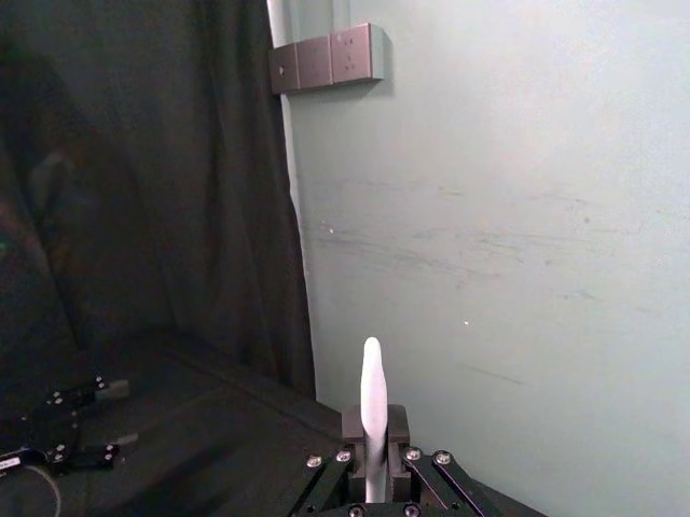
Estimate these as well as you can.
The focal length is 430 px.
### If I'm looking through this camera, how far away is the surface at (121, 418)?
634 mm

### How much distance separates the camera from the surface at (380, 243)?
873 mm

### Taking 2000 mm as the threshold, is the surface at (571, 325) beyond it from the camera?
no

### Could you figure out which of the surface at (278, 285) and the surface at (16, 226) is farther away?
the surface at (278, 285)

